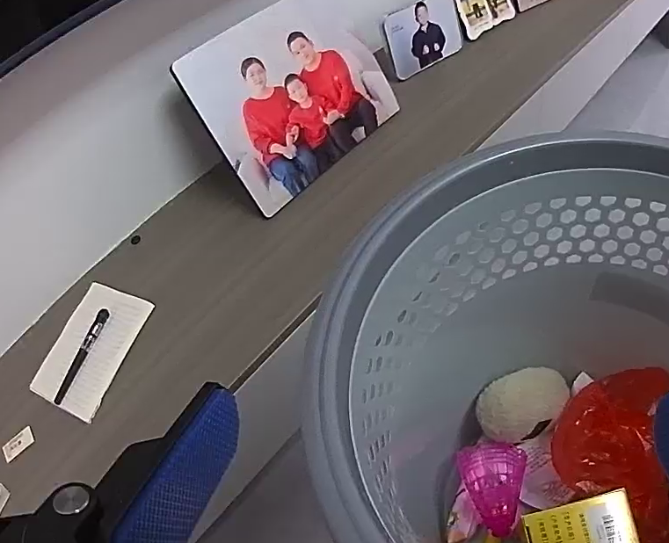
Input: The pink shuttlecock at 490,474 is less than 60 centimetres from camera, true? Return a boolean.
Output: True
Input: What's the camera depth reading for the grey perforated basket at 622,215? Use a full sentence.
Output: The distance from the camera to the grey perforated basket at 622,215 comes out to 26.9 centimetres.
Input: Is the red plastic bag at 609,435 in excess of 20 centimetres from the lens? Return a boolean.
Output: True
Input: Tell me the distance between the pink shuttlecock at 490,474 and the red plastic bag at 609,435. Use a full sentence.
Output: The estimated distance from the red plastic bag at 609,435 to the pink shuttlecock at 490,474 is 8.9 centimetres.
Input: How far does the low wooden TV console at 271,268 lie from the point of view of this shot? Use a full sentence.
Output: Relative to the camera, the low wooden TV console at 271,268 sits at a depth of 67.4 centimetres.
